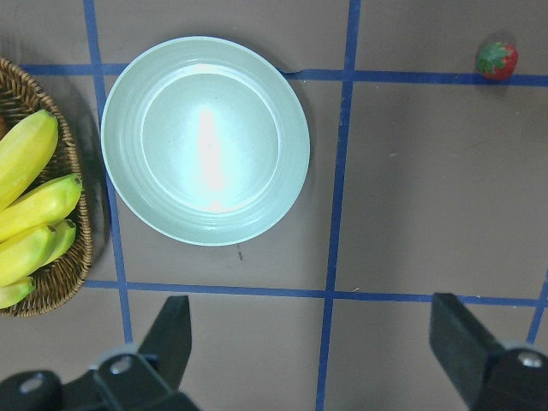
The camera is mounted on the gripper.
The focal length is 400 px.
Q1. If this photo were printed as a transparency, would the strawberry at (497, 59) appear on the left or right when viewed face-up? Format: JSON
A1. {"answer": "right"}

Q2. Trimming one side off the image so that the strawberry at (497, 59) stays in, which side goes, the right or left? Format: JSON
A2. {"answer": "left"}

